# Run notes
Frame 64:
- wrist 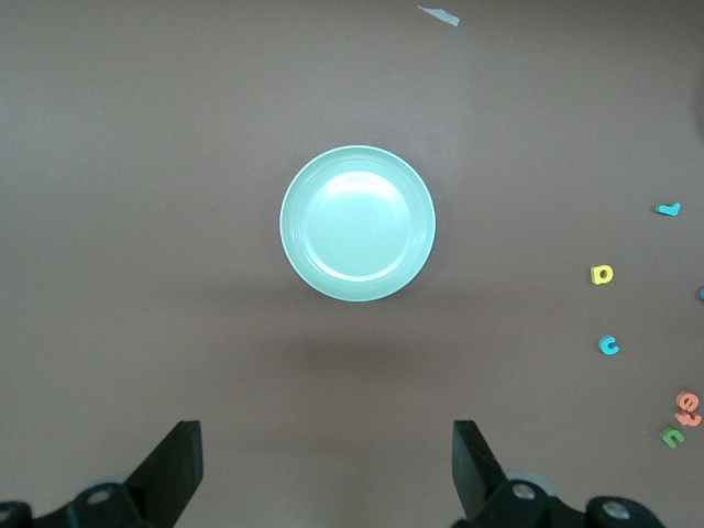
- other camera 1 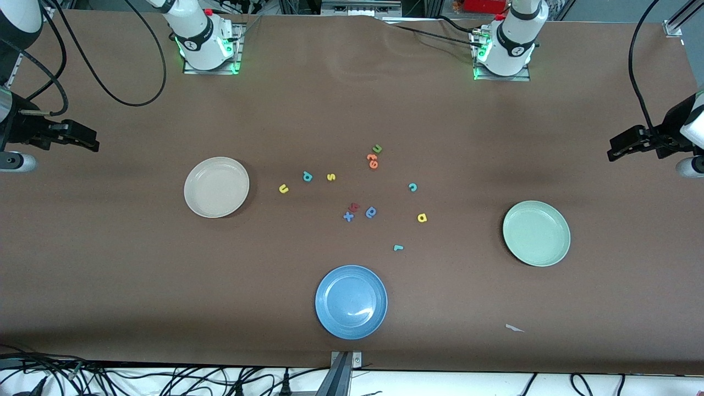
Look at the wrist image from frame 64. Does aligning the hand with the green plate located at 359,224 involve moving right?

yes

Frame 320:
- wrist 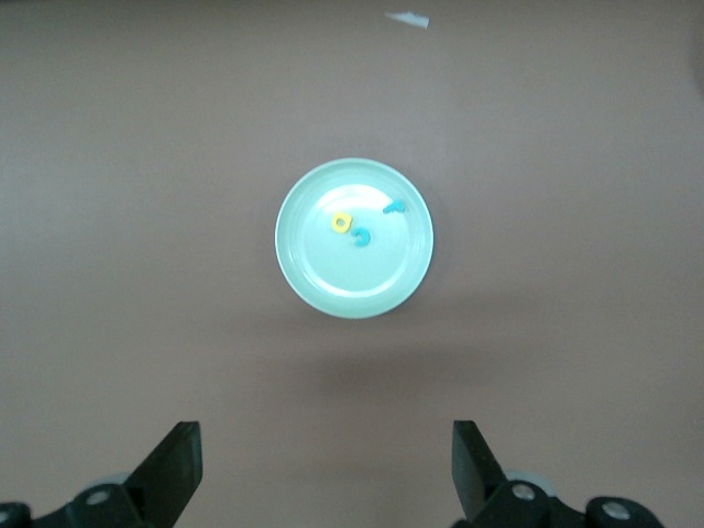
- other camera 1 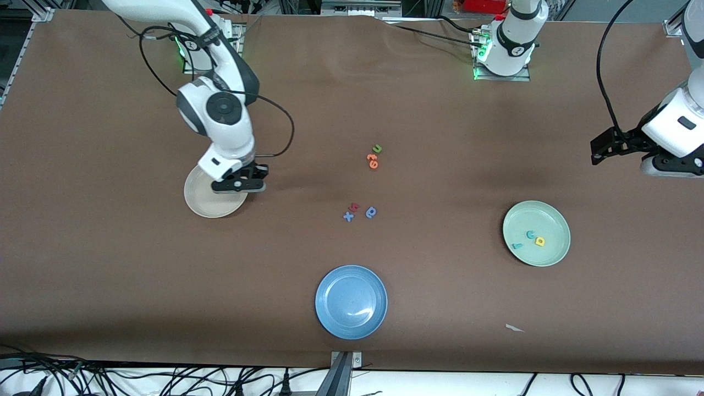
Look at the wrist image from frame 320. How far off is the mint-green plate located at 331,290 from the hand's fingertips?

Distance is 39.5cm.

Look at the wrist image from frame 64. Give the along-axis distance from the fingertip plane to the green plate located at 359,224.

Estimated 40.6cm.

